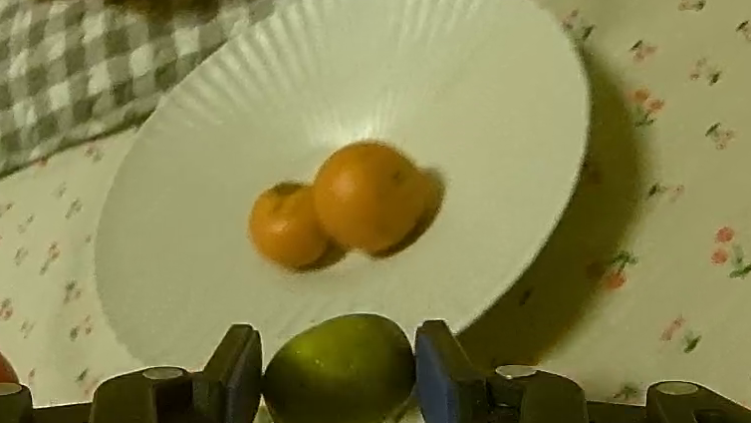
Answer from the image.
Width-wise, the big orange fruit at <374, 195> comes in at 41 mm.
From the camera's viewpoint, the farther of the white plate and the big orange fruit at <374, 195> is the white plate.
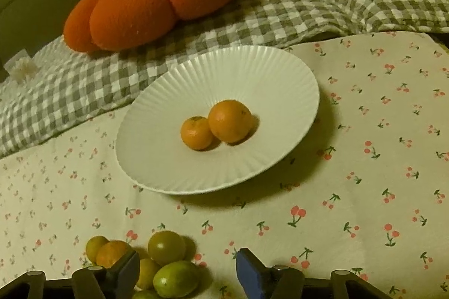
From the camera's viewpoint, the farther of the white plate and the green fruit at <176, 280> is the white plate.
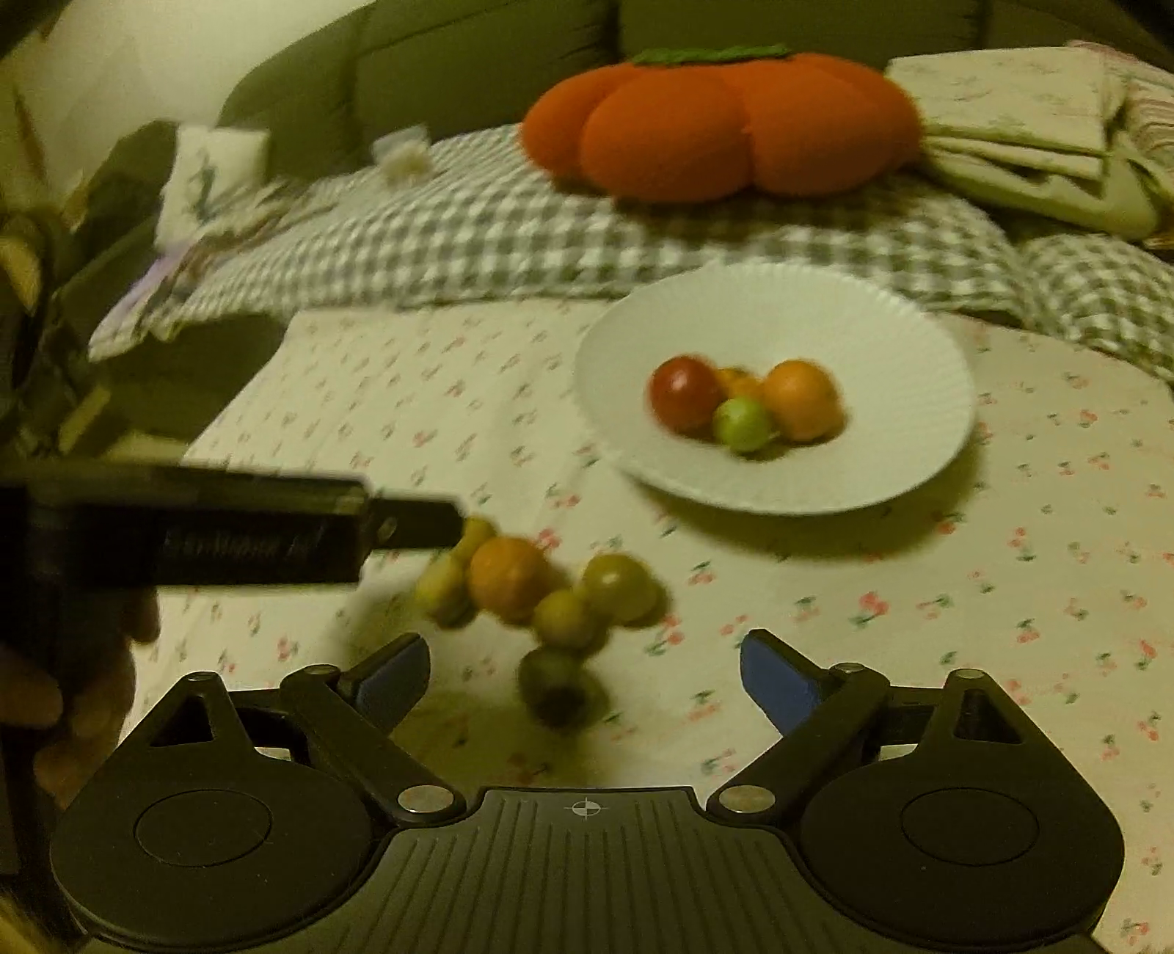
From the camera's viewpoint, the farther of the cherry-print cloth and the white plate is the white plate.
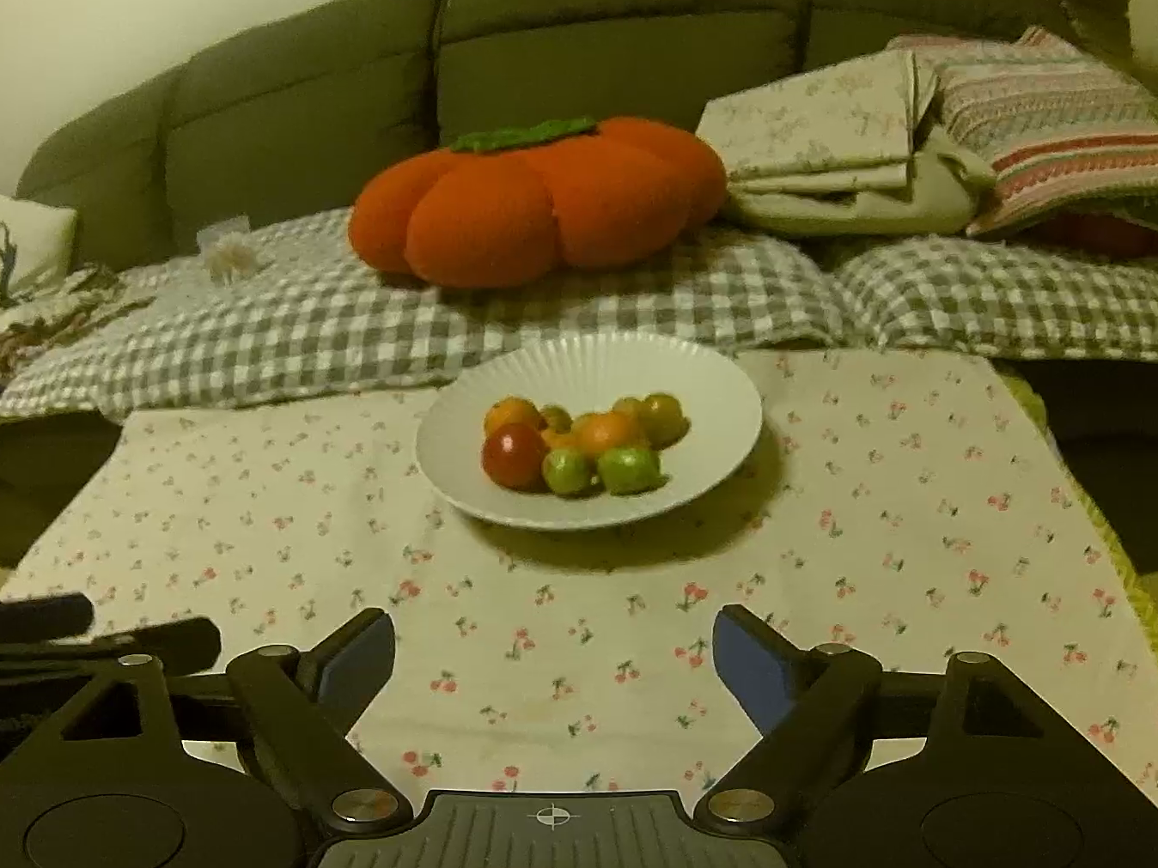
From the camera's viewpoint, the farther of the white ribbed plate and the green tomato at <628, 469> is the white ribbed plate.
